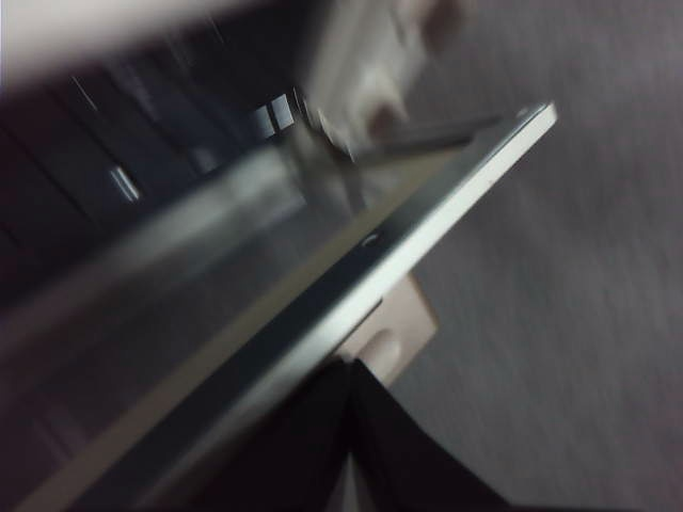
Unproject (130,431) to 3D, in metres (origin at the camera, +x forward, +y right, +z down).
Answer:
(0.103, -0.046, 0.037)

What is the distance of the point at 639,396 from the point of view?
333 millimetres

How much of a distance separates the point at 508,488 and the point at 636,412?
0.371ft

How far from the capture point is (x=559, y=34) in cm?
47.9

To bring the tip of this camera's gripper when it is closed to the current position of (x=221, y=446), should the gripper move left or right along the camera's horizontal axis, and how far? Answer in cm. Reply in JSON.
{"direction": "left", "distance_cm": 2.5}

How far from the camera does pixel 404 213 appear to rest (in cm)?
13.1

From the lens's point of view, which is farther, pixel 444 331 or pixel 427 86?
pixel 427 86

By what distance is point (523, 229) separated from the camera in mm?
364

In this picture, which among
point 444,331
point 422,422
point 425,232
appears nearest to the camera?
point 425,232

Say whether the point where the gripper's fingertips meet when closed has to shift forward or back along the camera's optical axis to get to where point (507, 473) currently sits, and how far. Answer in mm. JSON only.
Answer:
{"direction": "forward", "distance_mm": 165}

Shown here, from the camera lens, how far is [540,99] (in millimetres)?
429

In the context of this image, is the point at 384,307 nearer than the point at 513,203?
Yes

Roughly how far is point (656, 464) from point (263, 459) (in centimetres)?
33.6

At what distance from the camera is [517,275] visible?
0.346m

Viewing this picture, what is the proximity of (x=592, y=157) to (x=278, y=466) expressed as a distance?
0.421 meters

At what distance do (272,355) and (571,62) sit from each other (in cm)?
47.6

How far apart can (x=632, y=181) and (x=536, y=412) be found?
0.231 m

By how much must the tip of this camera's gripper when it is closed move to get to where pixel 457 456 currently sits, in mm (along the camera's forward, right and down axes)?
(161, 62, 87)

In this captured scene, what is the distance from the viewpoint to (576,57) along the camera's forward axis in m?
0.470

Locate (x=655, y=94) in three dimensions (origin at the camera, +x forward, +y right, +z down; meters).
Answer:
(0.478, 0.301, -0.160)

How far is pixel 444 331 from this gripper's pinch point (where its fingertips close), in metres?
0.201

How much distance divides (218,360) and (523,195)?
1.057ft

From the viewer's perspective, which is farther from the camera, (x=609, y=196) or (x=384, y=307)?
(x=609, y=196)

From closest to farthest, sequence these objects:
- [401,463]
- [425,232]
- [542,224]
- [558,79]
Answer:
1. [401,463]
2. [425,232]
3. [542,224]
4. [558,79]

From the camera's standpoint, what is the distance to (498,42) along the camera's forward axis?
44.8cm

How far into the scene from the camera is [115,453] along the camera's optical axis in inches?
3.87

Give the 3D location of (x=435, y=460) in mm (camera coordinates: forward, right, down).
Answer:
(75, 13, 31)
